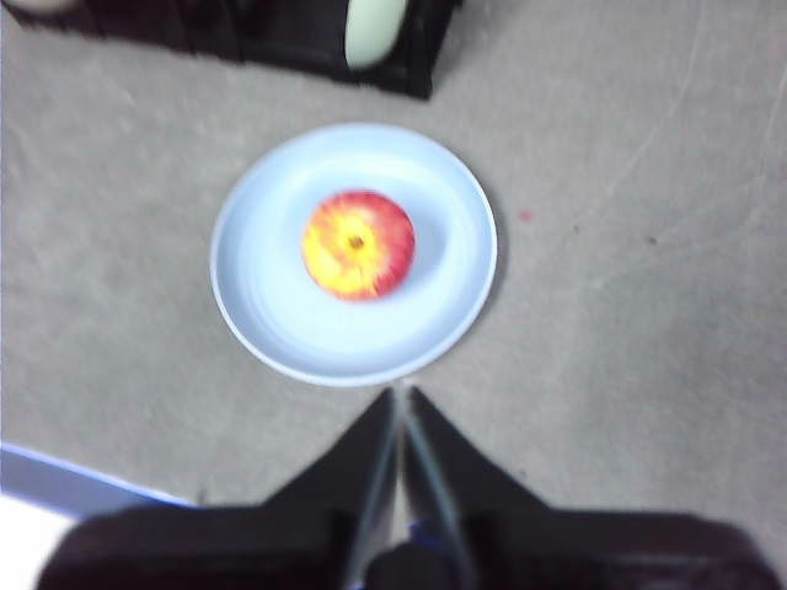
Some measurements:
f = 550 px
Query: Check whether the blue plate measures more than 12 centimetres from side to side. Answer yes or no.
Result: Yes.
